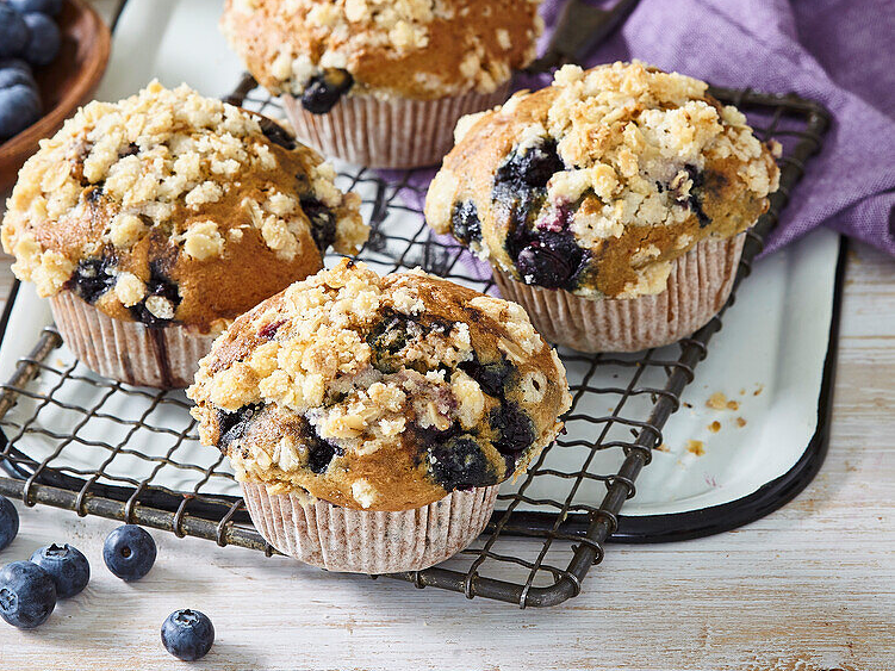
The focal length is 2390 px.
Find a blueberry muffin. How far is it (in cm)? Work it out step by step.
Position in the image: (377, 412)
Opposite edges: (202, 434), (566, 392)
Size in the image = sqrt((566 - 202)^2 + (434 - 392)^2) = 366 px
Physical size ≈ 8.3 cm
Depth = focal length * physical size / size in the image = 2390 * 8.3 / 366 = 54.2 cm
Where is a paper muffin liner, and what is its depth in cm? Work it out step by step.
Position in the image: (370, 528)
Opposite edges: (256, 528), (479, 530)
Size in the image = sqrt((479 - 256)^2 + (530 - 528)^2) = 223 px
Physical size ≈ 5.0 cm
Depth = focal length * physical size / size in the image = 2390 * 5.0 / 223 = 53.6 cm
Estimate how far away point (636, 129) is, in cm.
59.7
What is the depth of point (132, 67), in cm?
76.3
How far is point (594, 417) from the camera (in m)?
0.598
